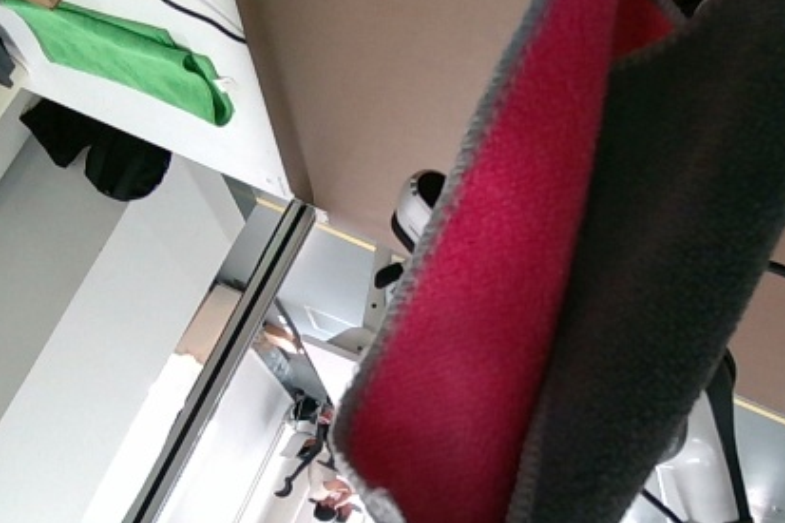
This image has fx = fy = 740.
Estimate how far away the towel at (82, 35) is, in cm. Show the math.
True size ≈ 32.5 cm
Opposite edges: (3, 5), (221, 89)
Size in pixels = √((221 - 3)² + (89 - 5)²) = 234 px
Distance = focal length × true size / size in pixels = 740 × 32.5 / 234 = 102.8 cm
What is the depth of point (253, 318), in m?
1.194
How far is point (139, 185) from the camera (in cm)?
226.1
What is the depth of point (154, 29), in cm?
93.4
